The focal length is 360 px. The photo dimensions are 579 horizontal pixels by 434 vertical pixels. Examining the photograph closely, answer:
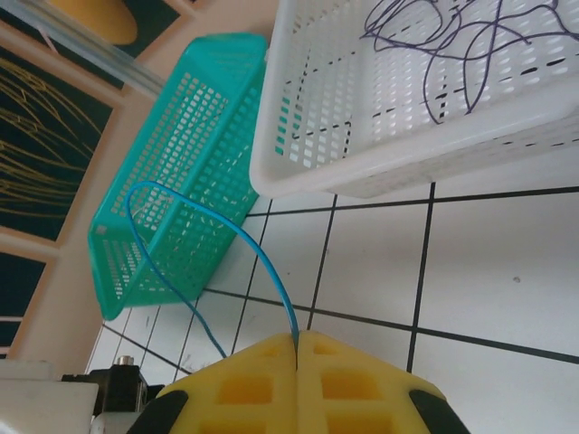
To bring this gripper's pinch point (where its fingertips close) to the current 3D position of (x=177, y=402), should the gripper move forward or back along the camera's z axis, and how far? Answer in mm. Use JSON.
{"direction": "back", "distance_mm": 33}

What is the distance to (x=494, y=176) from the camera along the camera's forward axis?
25.4 centimetres

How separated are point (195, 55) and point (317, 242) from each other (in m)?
0.36

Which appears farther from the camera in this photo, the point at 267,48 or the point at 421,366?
the point at 267,48

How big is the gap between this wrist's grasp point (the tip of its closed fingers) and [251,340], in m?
0.30

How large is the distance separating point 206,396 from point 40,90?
2.711ft

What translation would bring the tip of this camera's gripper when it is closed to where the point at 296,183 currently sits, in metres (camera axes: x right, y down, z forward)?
(0.003, -0.060, 0.146)

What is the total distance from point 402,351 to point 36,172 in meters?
0.72

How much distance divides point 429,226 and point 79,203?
0.70 m

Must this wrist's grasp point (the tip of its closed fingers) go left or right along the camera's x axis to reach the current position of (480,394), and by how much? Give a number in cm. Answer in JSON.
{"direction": "right", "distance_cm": 11.3}

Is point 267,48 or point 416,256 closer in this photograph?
point 416,256

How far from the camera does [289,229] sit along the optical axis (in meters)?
0.39

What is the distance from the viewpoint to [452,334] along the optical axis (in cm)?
23.6

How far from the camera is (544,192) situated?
228mm

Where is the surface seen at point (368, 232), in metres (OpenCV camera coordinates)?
(0.070, 0.011, 0.314)

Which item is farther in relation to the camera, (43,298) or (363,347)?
(43,298)

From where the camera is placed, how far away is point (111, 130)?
2.522 ft

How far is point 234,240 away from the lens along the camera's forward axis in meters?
0.45

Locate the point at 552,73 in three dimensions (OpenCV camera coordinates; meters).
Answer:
(0.182, -0.102, 0.245)

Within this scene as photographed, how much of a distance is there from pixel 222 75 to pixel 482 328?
49.0 centimetres

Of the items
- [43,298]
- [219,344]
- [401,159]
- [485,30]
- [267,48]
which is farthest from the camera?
[43,298]

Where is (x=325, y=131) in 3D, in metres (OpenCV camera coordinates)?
(0.034, -0.083, 0.334)

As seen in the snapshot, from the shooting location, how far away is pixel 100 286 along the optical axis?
1.424 ft

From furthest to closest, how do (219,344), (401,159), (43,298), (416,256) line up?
(43,298), (219,344), (416,256), (401,159)

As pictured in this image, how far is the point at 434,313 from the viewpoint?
0.25 m

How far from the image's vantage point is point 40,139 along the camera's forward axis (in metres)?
0.68

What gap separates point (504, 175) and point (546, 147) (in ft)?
0.11
